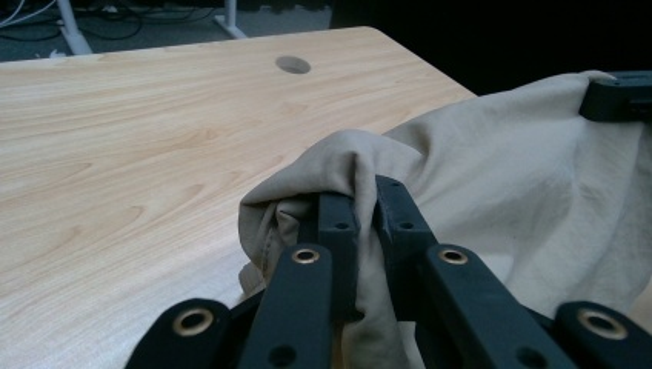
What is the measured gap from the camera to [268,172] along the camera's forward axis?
12.54 inches

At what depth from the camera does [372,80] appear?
1.625 ft

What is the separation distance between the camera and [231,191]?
29.2 centimetres

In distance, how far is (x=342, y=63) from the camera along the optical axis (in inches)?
20.03

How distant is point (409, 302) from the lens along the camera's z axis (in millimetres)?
83

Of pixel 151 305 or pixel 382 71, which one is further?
pixel 382 71

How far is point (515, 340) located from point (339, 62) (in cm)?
50.7

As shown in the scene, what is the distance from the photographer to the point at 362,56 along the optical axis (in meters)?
0.55

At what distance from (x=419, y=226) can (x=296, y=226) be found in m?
0.04

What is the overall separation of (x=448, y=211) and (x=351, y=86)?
1.198 feet

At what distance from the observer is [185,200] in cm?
27.5

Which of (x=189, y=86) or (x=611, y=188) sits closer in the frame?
(x=611, y=188)

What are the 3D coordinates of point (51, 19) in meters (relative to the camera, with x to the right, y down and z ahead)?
(-1.299, -0.784, 1.569)

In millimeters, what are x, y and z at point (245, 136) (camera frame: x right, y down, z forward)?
(-84, -51, 346)

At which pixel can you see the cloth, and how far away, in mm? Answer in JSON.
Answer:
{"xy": [523, 191], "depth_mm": 160}

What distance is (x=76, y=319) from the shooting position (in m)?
0.20

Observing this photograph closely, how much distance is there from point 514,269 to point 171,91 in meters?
0.36
